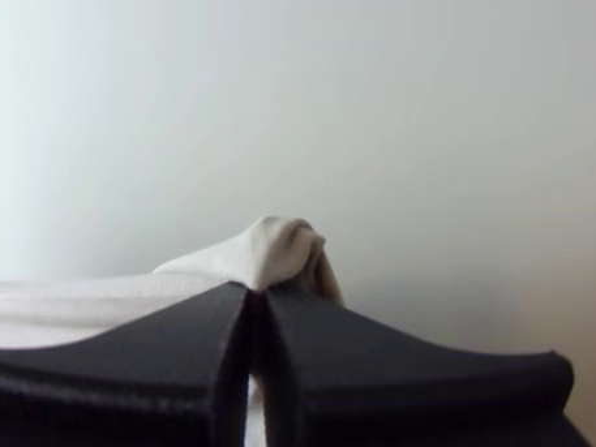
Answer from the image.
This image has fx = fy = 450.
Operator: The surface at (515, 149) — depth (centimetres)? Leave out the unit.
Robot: 44.1
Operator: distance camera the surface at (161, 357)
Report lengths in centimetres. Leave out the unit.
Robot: 5.4
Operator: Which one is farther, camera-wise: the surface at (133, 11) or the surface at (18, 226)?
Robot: surface at (18, 226)
